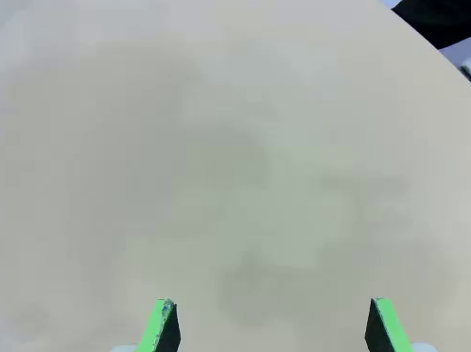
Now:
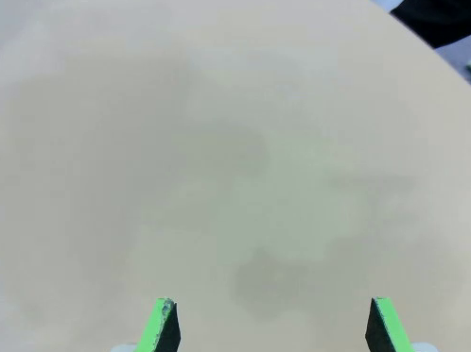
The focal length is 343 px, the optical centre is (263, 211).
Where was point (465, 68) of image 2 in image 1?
[460, 68]
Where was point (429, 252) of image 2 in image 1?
[428, 252]
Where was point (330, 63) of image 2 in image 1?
[328, 58]
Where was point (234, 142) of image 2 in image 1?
[229, 136]
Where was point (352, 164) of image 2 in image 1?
[350, 161]
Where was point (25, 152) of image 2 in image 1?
[13, 146]
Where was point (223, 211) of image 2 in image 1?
[217, 208]
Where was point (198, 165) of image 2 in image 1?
[191, 160]
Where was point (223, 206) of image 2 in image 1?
[217, 203]
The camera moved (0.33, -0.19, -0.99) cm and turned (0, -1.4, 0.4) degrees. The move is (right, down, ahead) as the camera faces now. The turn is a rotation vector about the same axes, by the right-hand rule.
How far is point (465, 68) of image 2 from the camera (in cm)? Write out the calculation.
Match in image 1: (460, 68)
Lens distortion: too large to triangulate
Estimated depth ≈ 143.7 cm
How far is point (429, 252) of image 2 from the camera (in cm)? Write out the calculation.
Match in image 1: (428, 252)
Lens distortion: too large to triangulate
Estimated depth ≈ 29.5 cm
